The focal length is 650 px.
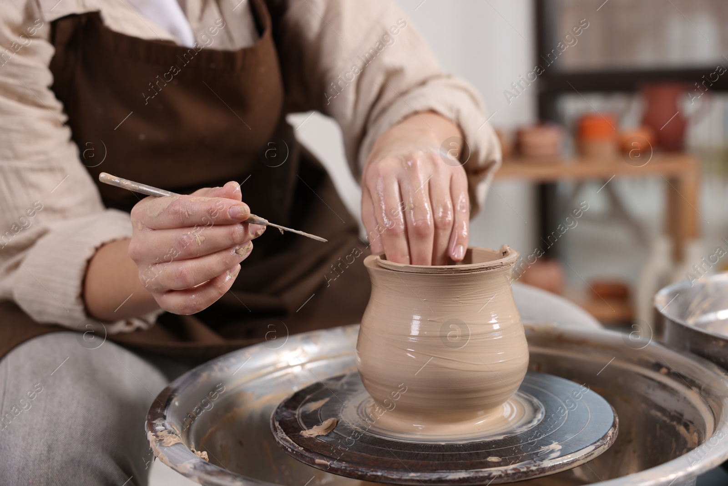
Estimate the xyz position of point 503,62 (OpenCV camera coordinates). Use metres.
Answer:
(0.62, -0.80, 2.89)

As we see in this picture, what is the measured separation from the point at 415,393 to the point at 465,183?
0.90 feet

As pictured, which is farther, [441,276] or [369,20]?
[369,20]

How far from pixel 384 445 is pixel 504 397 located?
0.49 ft

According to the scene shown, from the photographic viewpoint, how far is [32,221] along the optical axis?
3.12ft

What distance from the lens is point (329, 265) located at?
1.13 meters

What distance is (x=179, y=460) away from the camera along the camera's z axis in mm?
589

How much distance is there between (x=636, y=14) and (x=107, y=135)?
247cm

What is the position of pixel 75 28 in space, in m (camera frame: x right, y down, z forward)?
(-0.43, -0.32, 0.98)

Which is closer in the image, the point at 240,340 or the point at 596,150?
the point at 240,340

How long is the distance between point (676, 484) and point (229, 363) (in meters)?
0.53

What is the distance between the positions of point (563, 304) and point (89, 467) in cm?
75

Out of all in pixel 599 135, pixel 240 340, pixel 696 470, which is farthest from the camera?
pixel 599 135

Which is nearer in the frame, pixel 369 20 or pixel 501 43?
pixel 369 20

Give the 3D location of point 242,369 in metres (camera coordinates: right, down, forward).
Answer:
(-0.16, 0.17, 0.86)

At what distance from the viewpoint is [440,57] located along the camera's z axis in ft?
9.33

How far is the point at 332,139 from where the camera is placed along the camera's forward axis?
8.68 ft

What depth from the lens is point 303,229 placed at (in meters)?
1.20

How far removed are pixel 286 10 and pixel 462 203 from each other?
565mm

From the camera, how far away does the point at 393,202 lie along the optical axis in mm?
782

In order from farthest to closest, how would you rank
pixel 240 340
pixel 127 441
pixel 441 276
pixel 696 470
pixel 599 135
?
pixel 599 135 > pixel 240 340 > pixel 127 441 > pixel 441 276 > pixel 696 470

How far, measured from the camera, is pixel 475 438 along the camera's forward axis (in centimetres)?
69

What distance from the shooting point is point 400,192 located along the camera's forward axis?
795 mm
